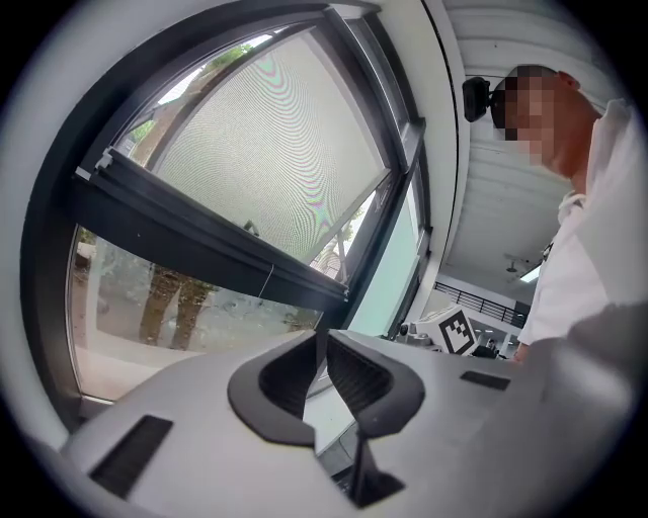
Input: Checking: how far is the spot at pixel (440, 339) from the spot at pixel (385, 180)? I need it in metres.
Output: 0.86 metres
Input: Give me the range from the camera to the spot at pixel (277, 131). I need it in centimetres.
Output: 45 centimetres
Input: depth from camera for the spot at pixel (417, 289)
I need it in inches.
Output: 106 inches
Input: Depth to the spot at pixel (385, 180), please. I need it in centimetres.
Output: 78 centimetres
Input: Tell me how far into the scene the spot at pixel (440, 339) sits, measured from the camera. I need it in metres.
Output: 0.14 metres
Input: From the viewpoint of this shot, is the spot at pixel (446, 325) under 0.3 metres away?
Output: yes
